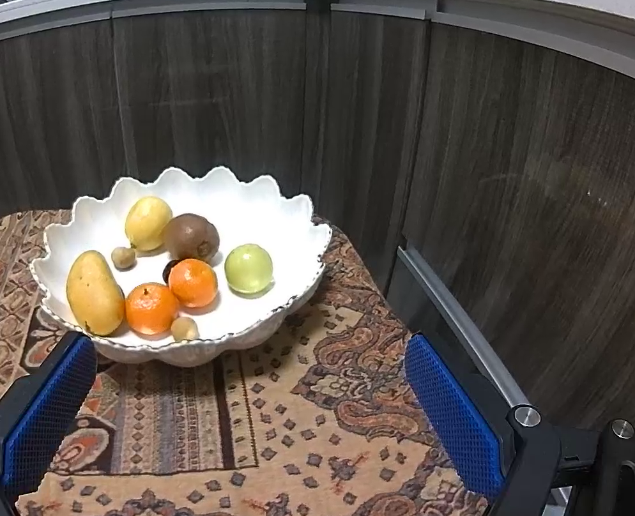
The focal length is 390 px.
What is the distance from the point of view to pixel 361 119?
648mm

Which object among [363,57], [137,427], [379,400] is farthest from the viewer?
[363,57]

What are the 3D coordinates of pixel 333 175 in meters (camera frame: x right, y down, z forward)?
(0.035, -0.175, 0.829)

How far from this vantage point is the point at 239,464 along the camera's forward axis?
243 mm

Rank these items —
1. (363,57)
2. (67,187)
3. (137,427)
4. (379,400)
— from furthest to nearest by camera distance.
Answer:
(67,187), (363,57), (379,400), (137,427)

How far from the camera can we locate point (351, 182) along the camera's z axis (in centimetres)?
74.1

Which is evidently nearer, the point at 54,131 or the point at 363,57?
the point at 363,57

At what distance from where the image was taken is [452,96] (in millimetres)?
412

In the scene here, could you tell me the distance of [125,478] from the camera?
217 mm

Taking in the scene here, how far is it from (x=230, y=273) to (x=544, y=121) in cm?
32.2

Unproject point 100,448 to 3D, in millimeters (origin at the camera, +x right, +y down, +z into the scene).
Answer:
(-149, 144, 231)

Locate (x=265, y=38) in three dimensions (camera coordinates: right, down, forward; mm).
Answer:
(-93, -441, 704)

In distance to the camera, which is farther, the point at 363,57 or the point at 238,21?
the point at 238,21

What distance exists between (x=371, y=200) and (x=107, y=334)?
48.3 centimetres

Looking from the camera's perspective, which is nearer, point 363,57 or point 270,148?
point 363,57

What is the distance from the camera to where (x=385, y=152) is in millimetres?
585

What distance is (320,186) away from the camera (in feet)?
3.03

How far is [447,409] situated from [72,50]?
83.5 centimetres

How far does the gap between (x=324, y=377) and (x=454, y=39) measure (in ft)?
1.24

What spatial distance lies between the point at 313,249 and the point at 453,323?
0.23 metres

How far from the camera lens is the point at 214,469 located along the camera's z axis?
23.7 centimetres

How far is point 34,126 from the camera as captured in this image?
643 mm

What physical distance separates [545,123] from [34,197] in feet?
3.15
